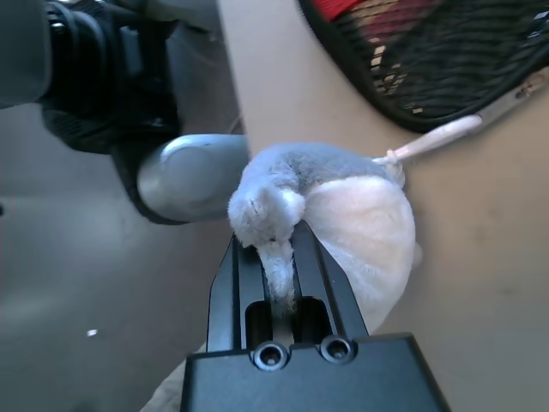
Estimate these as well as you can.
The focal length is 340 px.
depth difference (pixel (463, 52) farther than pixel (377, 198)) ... 3.7 cm
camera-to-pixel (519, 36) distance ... 16.2 cm
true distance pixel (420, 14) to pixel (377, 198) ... 11.5 cm
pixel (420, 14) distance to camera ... 17.9 cm
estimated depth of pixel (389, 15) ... 18.6 cm
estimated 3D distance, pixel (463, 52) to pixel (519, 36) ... 2.4 cm
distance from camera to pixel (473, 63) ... 17.1 cm
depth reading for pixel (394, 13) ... 18.5 cm
